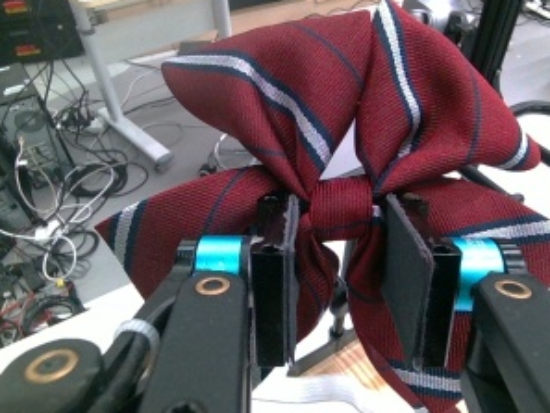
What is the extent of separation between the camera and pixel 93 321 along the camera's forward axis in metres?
0.373

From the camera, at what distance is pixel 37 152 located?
142.0 cm

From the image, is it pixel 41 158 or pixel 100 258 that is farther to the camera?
pixel 41 158

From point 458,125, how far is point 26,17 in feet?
8.695

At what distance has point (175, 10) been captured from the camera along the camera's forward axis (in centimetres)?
164.0

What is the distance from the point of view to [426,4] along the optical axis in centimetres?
207.0

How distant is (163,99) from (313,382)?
6.224 feet

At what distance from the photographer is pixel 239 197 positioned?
8.7 centimetres

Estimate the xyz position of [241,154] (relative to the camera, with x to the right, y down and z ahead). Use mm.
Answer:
(-128, -205, 1590)

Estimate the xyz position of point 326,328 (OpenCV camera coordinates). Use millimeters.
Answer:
(40, 93, 305)

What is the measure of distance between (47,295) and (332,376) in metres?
1.092

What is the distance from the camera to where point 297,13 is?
2661 mm

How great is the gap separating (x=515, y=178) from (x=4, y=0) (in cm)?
250.9

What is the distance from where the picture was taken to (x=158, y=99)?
1.981 meters

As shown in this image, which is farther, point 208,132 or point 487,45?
point 208,132

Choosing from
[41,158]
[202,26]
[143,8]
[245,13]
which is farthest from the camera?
[245,13]

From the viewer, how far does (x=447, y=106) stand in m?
0.084

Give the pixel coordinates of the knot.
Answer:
(343, 204)
